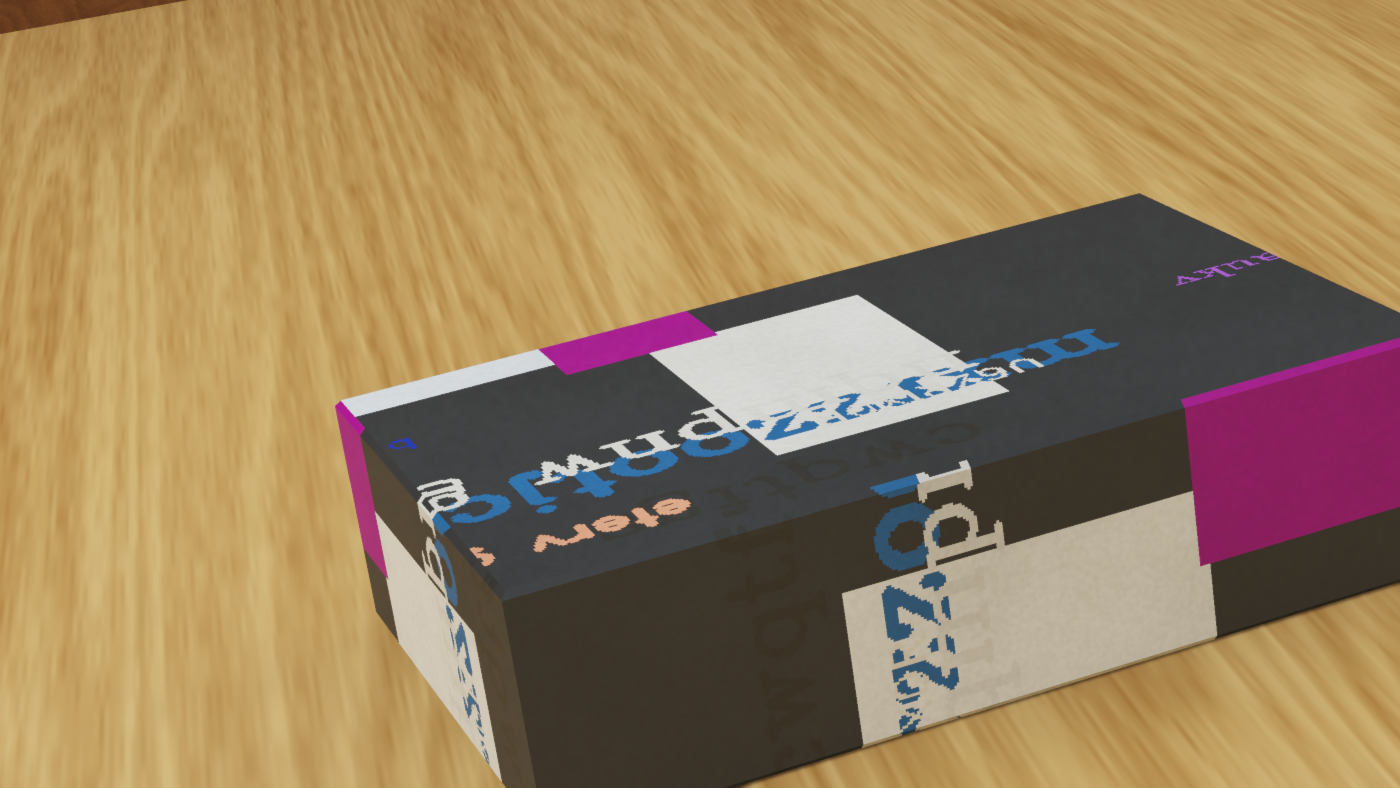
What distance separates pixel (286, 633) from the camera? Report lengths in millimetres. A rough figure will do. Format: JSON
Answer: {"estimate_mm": 411}
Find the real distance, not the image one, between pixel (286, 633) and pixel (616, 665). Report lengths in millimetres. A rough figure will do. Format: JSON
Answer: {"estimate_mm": 85}
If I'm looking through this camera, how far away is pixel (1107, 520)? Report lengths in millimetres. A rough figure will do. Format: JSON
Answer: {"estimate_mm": 357}
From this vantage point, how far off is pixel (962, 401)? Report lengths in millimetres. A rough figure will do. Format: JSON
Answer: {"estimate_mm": 367}
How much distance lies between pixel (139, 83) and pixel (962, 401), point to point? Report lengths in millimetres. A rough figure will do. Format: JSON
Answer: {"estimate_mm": 408}
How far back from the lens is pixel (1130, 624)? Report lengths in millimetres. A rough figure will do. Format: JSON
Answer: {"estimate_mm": 362}
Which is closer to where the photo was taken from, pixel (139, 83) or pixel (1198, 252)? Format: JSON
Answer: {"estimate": "pixel (1198, 252)"}
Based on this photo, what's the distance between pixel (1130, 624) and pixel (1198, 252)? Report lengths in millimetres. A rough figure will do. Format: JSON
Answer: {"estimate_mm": 65}
